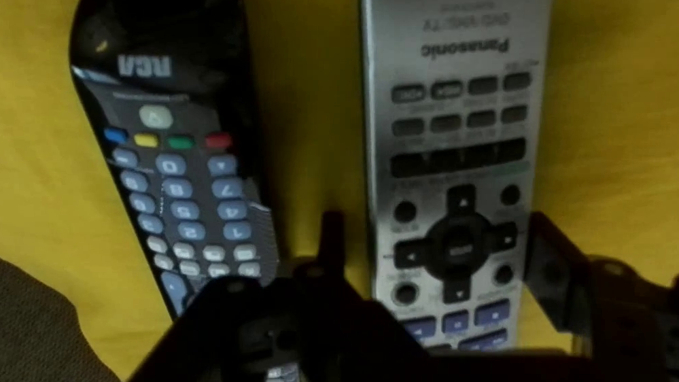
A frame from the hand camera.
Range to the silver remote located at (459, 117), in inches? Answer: 5.3 inches.
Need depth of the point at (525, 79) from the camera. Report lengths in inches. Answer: 5.3 inches.
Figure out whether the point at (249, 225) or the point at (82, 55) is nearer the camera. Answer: The point at (82, 55).
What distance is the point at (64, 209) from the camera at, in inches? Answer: 7.6 inches.
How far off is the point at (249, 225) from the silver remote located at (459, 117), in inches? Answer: 2.8 inches.
